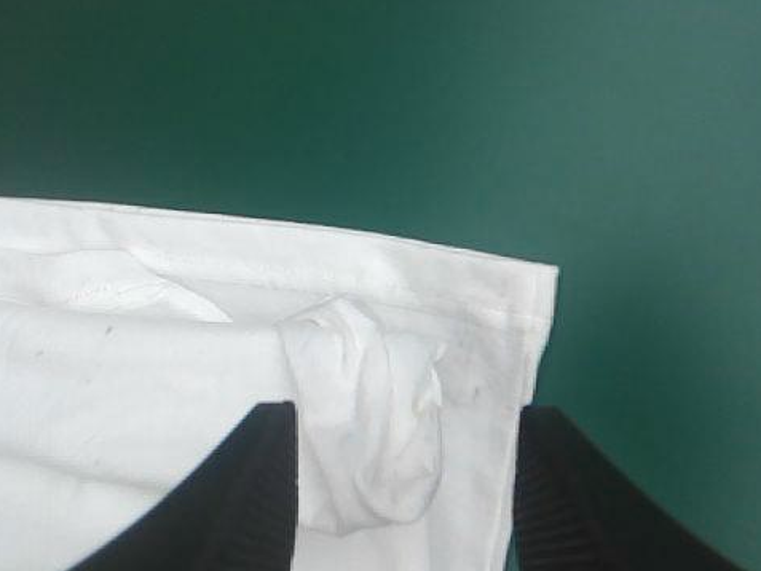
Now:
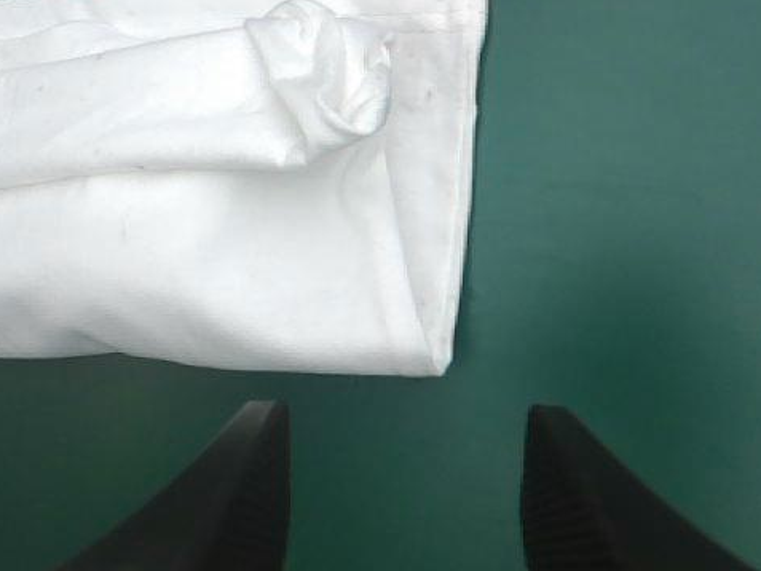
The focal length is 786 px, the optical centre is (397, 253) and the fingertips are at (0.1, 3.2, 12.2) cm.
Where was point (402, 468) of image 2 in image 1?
out of view
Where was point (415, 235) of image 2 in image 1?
[448, 549]
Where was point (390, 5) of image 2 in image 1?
[443, 289]
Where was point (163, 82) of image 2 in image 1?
[180, 387]
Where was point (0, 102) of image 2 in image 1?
out of view
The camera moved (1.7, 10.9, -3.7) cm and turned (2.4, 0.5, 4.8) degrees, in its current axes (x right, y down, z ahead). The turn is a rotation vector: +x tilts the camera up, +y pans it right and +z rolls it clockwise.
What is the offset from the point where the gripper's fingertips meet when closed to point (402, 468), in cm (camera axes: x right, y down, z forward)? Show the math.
In image 1: out of view, so can't triangulate
Depth by eye: about 27.6 cm
Right of the camera = (x - centre x) * depth / focal length = (402 - 397) * 27.6 / 786 = 0.2 cm
Down from the camera = (y - centre y) * depth / focal length = (468 - 253) * 27.6 / 786 = 7.5 cm
From the fingertips = (right, down, depth) - fingertips = (0.2, 7.5, 27.6) - (0.1, 3.2, 12.2) = (0.1, 4.3, 15.4) cm
Would closing now pinch that exact spot? no
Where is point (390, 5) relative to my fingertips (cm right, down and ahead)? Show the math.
In image 1: (443, 289)
Lens distortion: small
With the camera's turn undone = (443, 289) rotated by (-2.4, -0.5, -4.8) degrees = (440, 318)
Disparity in y = 318 - 5 = 313 px
Pixels from centre = 318 - 253 = 65 px
Depth = (focal length * move down - pixels from centre * move ahead) / disparity = (786 * 10.9 - 65 * (-3.7)) / 313 = (8567.4 - (-240.5)) / 313 = 8807.9 / 313 = 28.1 cm
Right of the camera = (x - centre x) * depth / focal length = (390 - 397) * 28.1 / 786 = -0.3 cm
Down from the camera = (y - centre y) * depth / focal length = (5 - 253) * 28.1 / 786 = -8.9 cm
From the fingertips = (right, down, depth) - fingertips = (-0.3, -8.9, 28.1) - (0.1, 3.2, 12.2) = (-0.4, -12.1, 15.9) cm
Would closing now pinch that exact spot? no
